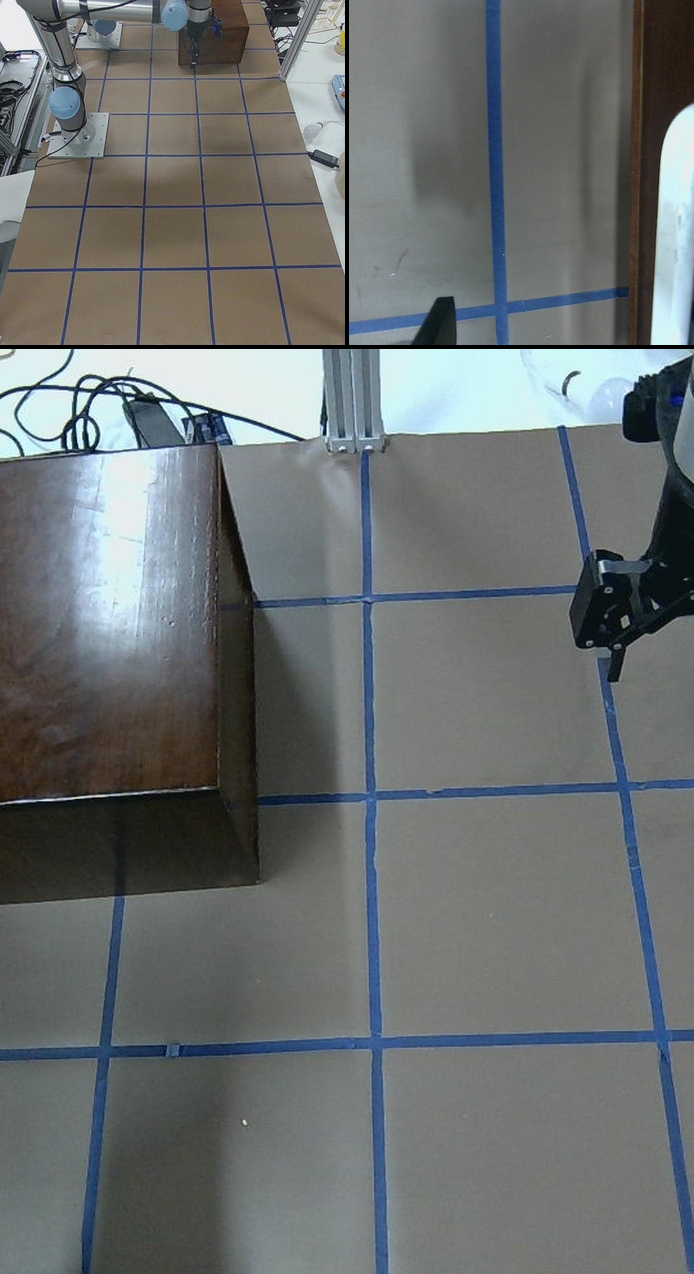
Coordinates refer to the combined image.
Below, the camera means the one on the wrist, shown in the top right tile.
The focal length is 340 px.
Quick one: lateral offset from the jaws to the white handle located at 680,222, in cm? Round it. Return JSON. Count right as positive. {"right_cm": 5}
